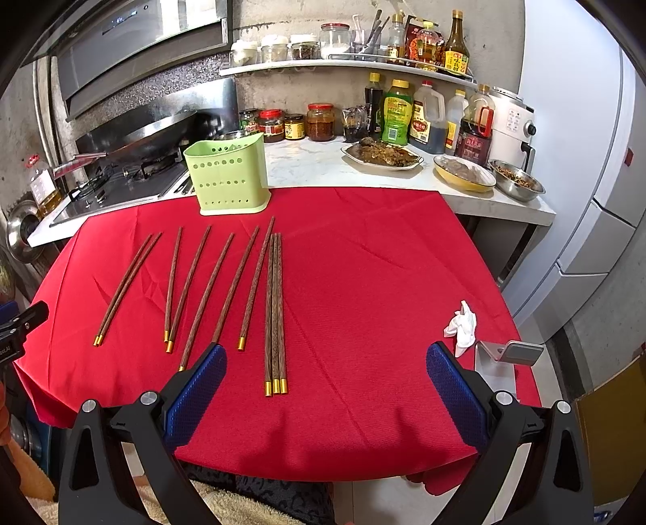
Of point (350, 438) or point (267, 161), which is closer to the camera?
point (350, 438)

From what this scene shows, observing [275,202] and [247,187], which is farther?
[275,202]

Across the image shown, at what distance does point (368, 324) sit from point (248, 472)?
0.697ft

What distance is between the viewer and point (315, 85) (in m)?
0.666

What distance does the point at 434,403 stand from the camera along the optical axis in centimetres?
22.0

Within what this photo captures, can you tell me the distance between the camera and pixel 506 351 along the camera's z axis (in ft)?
0.627

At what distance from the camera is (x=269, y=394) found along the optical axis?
226 millimetres

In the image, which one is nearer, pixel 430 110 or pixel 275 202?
pixel 275 202

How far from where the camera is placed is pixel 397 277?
1.109 feet

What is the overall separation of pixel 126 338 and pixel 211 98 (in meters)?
0.842

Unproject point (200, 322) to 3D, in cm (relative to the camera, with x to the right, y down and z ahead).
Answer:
(-15.8, 5.9, 28.3)

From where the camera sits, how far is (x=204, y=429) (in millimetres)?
197

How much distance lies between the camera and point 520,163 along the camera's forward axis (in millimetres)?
602

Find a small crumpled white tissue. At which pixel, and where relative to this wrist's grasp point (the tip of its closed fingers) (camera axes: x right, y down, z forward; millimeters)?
[460, 325], offset (154, 20, 124)

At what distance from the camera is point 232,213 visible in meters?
0.443

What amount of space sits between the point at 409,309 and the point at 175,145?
798 millimetres

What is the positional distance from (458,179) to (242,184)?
0.490m

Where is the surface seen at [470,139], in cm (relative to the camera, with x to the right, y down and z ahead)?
(43.8, -41.4, 57.7)
